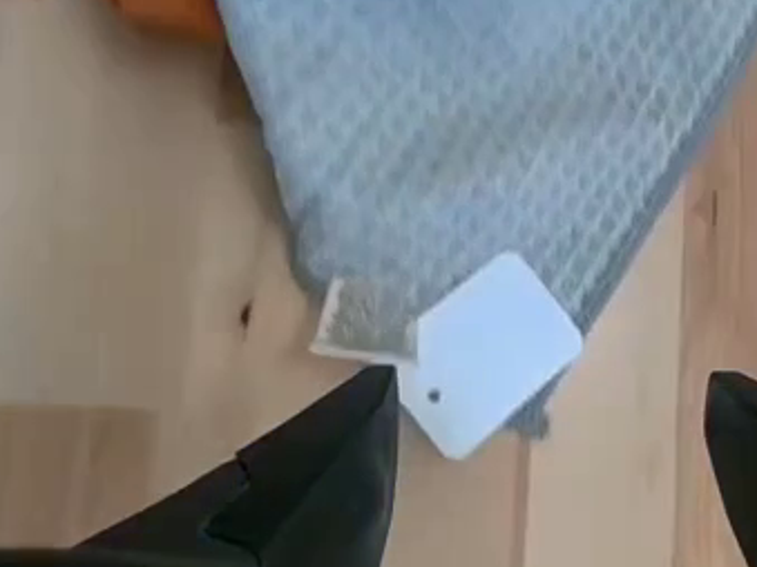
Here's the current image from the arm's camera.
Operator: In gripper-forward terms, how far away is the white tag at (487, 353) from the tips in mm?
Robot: 81 millimetres
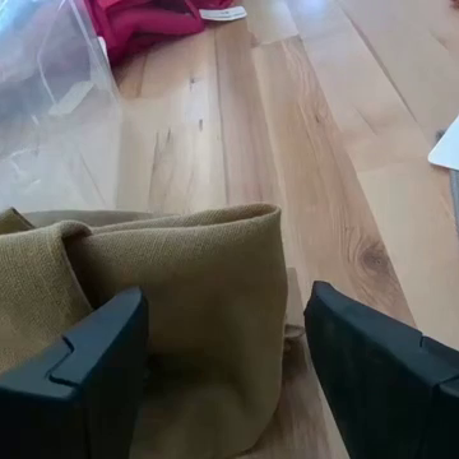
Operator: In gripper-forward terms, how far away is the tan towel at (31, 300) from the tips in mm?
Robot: 9 millimetres
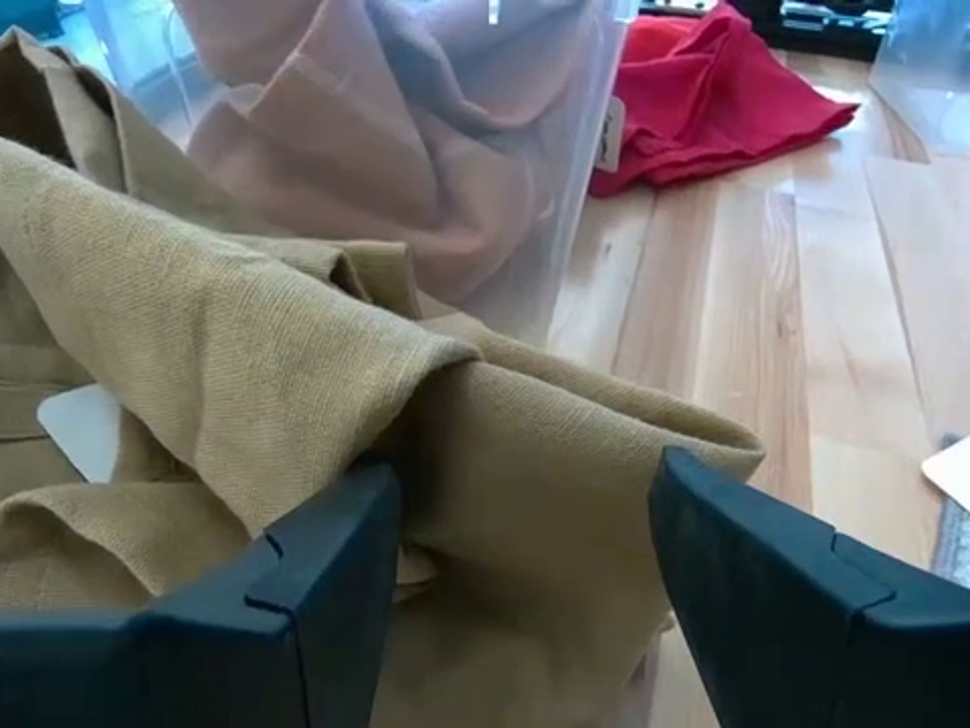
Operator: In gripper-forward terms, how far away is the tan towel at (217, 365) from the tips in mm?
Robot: 16 millimetres
